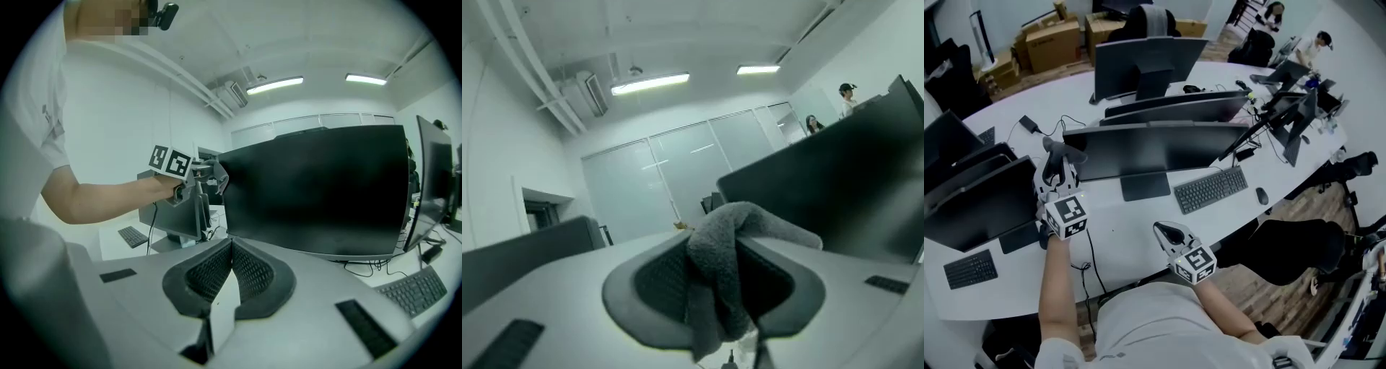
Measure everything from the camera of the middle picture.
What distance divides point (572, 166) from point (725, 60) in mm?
3810

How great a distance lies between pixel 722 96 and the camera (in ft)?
10.132

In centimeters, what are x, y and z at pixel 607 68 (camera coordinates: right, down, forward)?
(-152.6, -188.8, 213.0)

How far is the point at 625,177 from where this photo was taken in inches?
99.21

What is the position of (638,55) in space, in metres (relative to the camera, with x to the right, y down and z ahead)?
(-0.995, -2.149, 2.150)

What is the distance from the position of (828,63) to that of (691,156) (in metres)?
3.804

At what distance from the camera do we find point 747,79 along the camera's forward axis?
330.9 centimetres

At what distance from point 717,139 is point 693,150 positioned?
0.548 meters

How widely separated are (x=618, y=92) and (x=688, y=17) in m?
1.614

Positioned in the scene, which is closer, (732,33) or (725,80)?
(732,33)

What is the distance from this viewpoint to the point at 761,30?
2.178 meters

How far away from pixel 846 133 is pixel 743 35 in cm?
343.5

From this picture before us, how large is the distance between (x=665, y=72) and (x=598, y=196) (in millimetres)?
2668

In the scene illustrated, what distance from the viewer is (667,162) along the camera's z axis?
8.804 feet

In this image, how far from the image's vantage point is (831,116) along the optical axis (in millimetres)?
2727

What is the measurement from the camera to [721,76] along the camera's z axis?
315.0cm

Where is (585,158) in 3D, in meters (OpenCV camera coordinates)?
(-1.776, -0.368, 2.407)

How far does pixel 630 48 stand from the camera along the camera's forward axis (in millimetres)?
1853

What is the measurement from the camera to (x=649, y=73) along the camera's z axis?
2674 millimetres

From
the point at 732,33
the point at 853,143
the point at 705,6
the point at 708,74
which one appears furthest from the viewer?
the point at 708,74

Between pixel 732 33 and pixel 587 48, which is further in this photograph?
pixel 732 33

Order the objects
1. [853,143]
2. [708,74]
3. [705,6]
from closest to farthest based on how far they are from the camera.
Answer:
1. [853,143]
2. [705,6]
3. [708,74]

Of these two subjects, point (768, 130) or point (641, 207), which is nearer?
point (641, 207)
